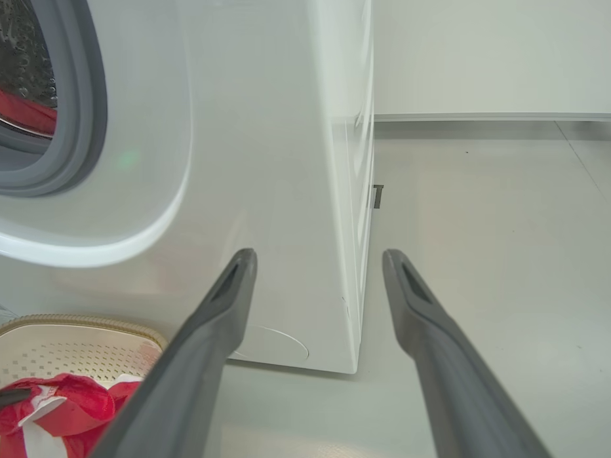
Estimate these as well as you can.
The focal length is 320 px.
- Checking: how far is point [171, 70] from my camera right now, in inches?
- 6.7 in
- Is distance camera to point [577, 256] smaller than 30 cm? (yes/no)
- No
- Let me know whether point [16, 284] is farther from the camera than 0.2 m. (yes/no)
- Yes
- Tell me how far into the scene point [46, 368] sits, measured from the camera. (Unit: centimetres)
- 41.8 cm
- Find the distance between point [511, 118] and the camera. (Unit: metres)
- 0.723 m
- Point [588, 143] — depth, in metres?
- 0.707 m
